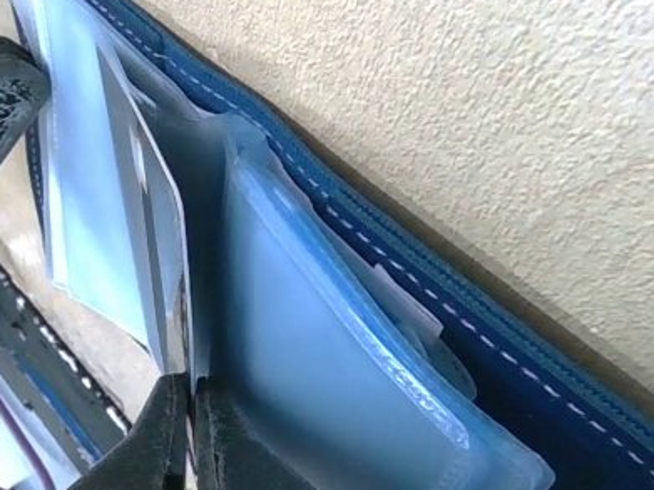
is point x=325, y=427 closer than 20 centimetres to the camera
Yes
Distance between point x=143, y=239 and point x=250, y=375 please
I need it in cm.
4.0 centimetres
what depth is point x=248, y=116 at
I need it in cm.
11.3 centimetres
